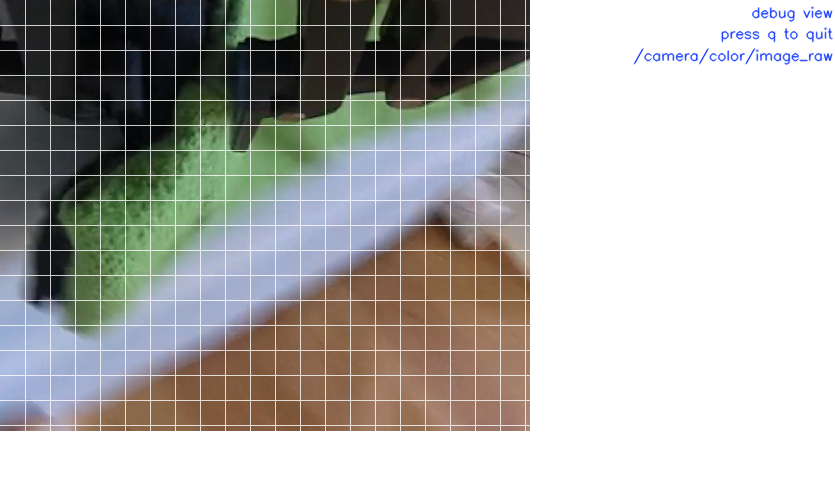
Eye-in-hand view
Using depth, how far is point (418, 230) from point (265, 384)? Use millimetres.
324 mm
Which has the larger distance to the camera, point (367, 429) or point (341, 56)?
point (367, 429)
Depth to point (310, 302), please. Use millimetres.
647 mm
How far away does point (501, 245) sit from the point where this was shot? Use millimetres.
784 mm
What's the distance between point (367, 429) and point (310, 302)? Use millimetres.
171 mm
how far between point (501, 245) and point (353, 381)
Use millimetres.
354 mm
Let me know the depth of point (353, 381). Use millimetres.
614 mm
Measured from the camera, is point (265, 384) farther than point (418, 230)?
nope
